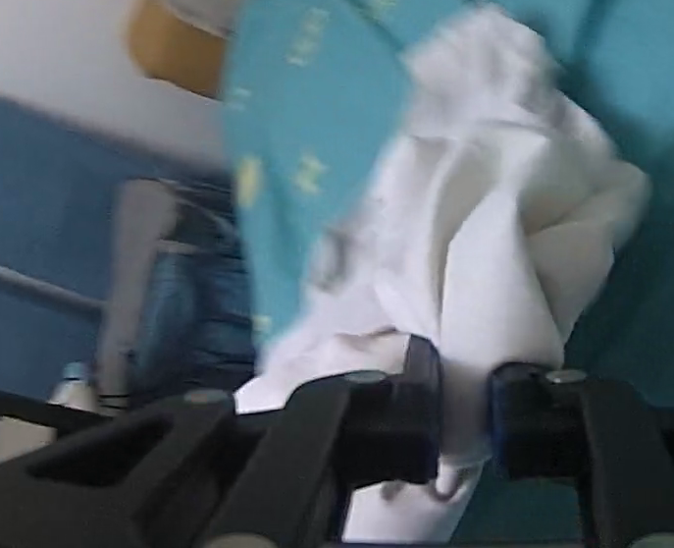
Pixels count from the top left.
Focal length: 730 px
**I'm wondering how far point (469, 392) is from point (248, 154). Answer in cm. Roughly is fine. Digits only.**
86

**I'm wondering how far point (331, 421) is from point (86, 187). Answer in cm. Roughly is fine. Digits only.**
150

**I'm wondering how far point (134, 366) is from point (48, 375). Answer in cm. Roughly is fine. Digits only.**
59

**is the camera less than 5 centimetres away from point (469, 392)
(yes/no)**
No.

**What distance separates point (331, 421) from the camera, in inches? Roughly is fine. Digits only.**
4

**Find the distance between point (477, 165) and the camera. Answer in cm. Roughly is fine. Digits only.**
17

